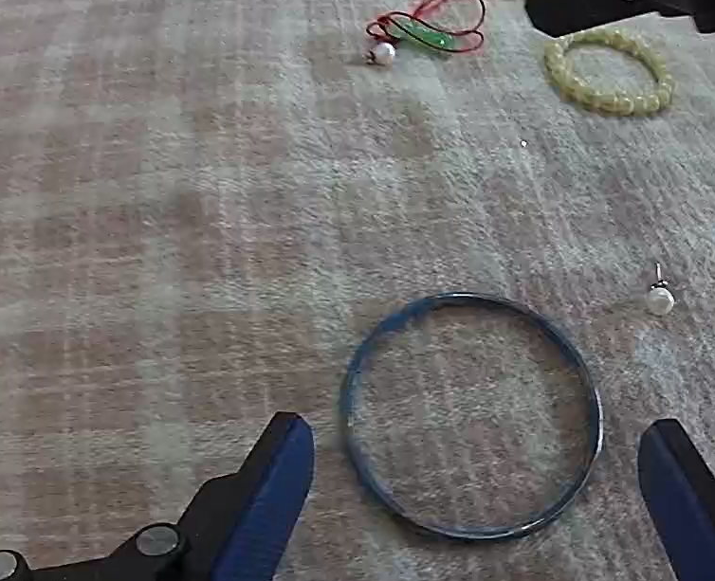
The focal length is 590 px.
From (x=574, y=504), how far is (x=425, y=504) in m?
0.04

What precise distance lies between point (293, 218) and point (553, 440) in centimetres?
9.9

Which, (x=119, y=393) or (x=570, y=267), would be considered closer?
(x=119, y=393)

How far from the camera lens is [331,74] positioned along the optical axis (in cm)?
20.9

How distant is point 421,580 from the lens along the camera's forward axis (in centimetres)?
13.0

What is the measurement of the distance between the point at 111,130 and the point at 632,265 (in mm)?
185

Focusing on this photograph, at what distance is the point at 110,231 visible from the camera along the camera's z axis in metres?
0.17

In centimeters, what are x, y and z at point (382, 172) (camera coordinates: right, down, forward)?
(0.8, -3.8, 18.8)

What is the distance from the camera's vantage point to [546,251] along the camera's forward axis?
0.18m

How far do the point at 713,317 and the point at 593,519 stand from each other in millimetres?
84

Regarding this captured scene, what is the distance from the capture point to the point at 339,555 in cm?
13.1

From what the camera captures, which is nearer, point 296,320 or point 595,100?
point 296,320

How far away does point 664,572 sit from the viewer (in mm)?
129

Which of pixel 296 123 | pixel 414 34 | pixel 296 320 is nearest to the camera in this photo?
pixel 296 320

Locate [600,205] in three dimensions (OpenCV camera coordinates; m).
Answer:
(0.084, -0.030, 0.189)

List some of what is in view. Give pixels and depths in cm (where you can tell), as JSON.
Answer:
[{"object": "pearl earring", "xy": [659, 299], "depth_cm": 16.6}, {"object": "thin blue bangle", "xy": [474, 417]}]

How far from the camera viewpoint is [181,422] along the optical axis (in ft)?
0.47

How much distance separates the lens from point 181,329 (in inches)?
6.14
